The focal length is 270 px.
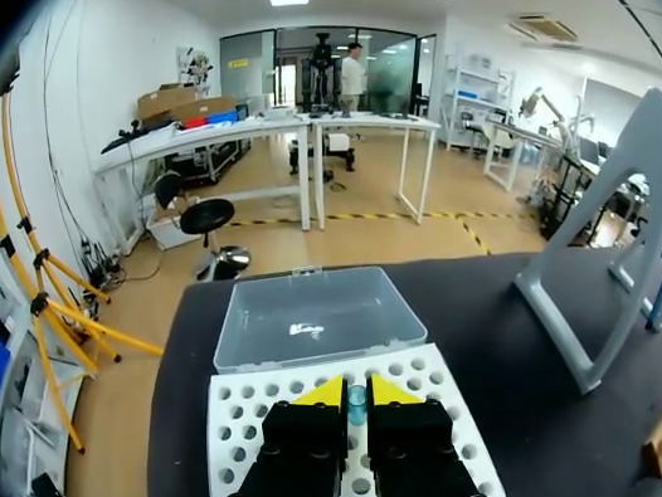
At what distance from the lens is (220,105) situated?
2467mm

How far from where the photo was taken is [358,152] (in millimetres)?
3425

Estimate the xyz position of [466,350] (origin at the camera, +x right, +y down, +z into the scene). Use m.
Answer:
(0.118, 0.088, 0.201)

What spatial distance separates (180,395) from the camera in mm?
170

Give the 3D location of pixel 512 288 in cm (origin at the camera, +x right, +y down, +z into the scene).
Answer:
(21.4, 4.3, 26.1)

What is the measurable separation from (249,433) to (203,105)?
294.7 centimetres

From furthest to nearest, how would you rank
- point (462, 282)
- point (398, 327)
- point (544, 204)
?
point (544, 204) > point (462, 282) > point (398, 327)

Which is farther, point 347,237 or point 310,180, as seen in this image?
point 310,180

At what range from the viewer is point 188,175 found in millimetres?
2526

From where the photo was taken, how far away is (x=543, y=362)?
17.7 centimetres

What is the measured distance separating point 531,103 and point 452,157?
5.403 feet

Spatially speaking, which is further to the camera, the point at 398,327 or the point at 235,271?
the point at 235,271

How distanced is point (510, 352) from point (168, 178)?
1.519 metres

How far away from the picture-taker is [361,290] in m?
0.231

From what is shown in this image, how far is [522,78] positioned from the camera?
10.665 feet

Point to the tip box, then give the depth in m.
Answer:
(248, 429), 0.101 m

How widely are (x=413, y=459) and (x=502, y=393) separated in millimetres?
158

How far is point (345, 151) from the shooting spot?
2.807 metres
